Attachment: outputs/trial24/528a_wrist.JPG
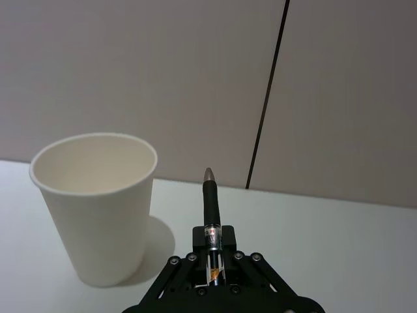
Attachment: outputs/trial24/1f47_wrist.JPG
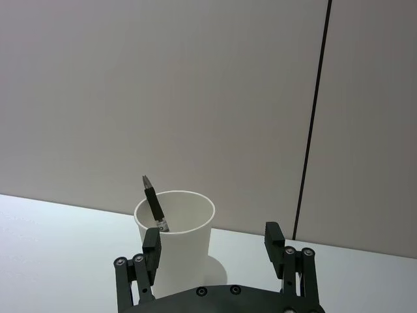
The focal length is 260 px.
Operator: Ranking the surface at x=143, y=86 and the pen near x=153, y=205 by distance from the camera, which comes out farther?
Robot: The surface at x=143, y=86.
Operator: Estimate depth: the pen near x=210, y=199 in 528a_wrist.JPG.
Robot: ~17.2 cm.
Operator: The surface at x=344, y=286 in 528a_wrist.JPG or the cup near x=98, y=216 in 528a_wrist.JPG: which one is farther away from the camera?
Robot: The surface at x=344, y=286 in 528a_wrist.JPG.
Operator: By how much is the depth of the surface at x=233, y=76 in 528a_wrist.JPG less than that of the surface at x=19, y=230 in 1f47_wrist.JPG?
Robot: 13.8 cm.
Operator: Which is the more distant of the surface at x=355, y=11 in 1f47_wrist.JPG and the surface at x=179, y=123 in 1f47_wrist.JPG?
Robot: The surface at x=179, y=123 in 1f47_wrist.JPG.
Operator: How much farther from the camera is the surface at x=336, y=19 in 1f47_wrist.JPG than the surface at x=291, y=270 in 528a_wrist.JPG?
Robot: 4.0 cm.
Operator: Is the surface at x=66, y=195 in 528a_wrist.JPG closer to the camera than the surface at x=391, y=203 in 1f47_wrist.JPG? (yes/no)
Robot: Yes.
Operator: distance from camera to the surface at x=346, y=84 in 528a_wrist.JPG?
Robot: ~29.2 cm.
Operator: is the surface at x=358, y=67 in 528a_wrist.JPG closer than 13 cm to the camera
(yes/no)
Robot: No.
